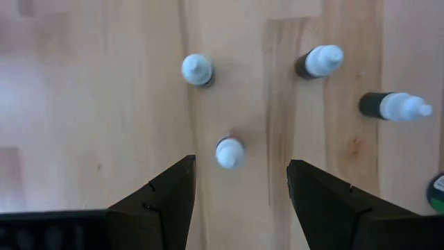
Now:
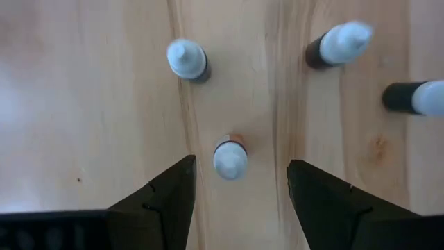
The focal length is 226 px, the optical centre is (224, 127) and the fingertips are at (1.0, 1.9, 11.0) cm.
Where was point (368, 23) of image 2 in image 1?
[343, 46]
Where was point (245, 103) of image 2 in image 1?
[244, 106]
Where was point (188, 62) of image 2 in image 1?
[198, 73]
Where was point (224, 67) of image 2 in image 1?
[227, 74]
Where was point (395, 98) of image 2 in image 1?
[368, 106]
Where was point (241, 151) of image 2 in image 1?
[239, 146]
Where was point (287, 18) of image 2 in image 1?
[281, 34]
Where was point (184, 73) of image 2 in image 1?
[194, 81]
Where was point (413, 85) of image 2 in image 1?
[381, 95]
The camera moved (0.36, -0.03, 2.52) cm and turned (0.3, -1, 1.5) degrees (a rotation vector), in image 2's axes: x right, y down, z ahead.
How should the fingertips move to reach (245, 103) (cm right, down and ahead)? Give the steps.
Same point in image 1: (244, 106)
Lens distortion: small
Corrected for the turn = (244, 106) rotated by (-0.3, 1, -1.5) degrees = (247, 107)
Disparity in y = 107 - 103 = 4 px, too small to triangulate
Estimated depth ≈ 14.4 cm
Right of the camera = (x - centre x) × depth / focal length = (245 - 224) × 14.4 / 226 = 1.3 cm
Down from the camera = (y - centre y) × depth / focal length = (103 - 127) × 14.4 / 226 = -1.5 cm
From the fingertips = (right, down, depth) - fingertips = (1.3, -1.5, 14.4) - (1.0, 1.9, 11.0) = (0.3, -3.4, 3.4) cm
Between the fingers? no
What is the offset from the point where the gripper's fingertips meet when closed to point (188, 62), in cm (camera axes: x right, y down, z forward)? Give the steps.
Same point in image 1: (198, 73)
Lens distortion: small
Corrected for the turn = (198, 73) rotated by (-0.3, 1, -1.5) degrees = (201, 75)
Disparity in x = 201 - 188 = 13 px
Pixels from centre = 201 - 224 = -23 px
Depth = (focal length × move right - pixels from centre × move ahead) / disparity = (226 × 0.36 - (-23) × 2.52) / 13 = (81.36 - (-57.96)) / 13 = 139.32 / 13 = 10.7 cm
Right of the camera = (x - centre x) × depth / focal length = (188 - 224) × 10.7 / 226 = -1.7 cm
Down from the camera = (y - centre y) × depth / focal length = (62 - 127) × 10.7 / 226 = -3.1 cm
From the fingertips = (right, down, depth) - fingertips = (-1.7, -3.1, 10.7) - (1.0, 1.9, 11.0) = (-2.7, -5.0, -0.3) cm
Between the fingers? no
